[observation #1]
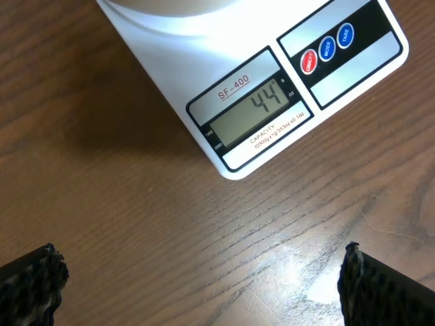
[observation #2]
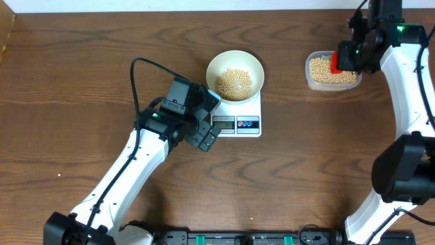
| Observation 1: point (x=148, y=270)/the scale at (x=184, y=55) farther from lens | point (x=148, y=270) |
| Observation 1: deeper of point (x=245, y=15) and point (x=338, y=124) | point (x=338, y=124) |
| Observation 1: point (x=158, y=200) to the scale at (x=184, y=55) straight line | 10 cm |
